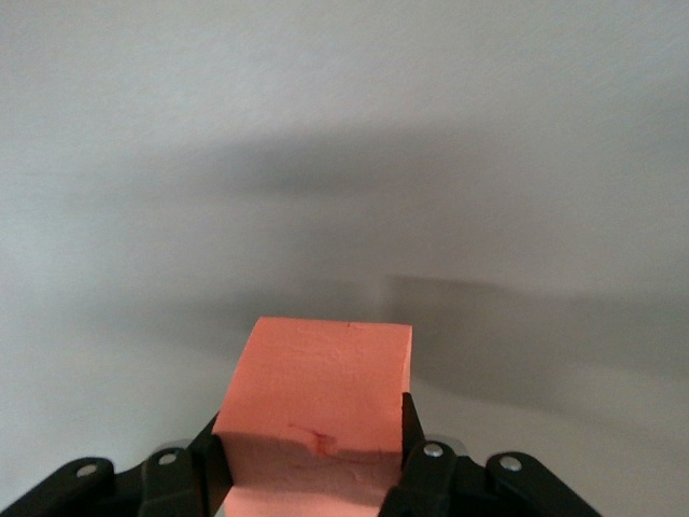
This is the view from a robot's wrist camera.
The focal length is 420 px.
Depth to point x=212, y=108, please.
0.233 m
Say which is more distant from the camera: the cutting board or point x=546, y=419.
Not found
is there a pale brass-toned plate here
No
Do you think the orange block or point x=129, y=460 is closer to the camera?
The orange block
